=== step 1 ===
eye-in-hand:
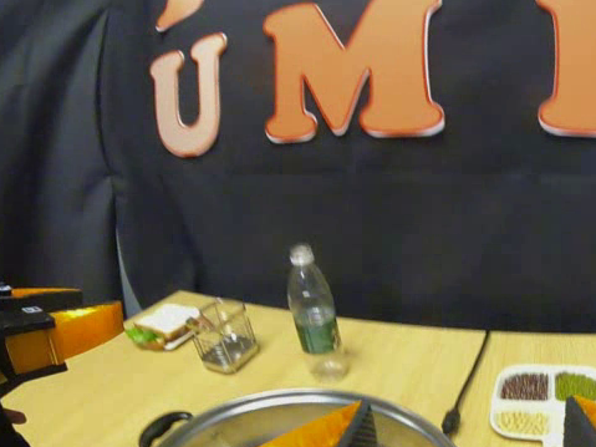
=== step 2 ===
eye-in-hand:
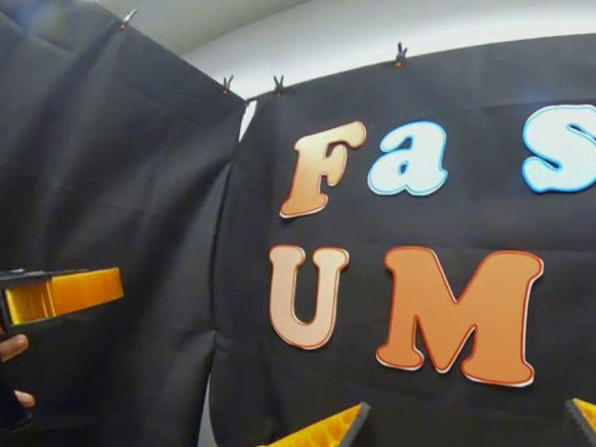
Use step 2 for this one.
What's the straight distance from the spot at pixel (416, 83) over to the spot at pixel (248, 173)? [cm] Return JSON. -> {"estimate_cm": 54.6}
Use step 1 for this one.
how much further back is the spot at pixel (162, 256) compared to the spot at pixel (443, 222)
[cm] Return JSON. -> {"estimate_cm": 40.6}
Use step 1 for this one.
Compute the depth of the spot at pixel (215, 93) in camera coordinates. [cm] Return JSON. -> {"estimate_cm": 76.8}
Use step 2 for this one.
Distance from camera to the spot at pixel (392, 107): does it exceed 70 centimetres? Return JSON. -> {"estimate": true}
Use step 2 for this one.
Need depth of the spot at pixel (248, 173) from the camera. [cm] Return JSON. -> {"estimate_cm": 117.6}
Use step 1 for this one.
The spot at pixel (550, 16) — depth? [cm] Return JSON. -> {"estimate_cm": 42.2}
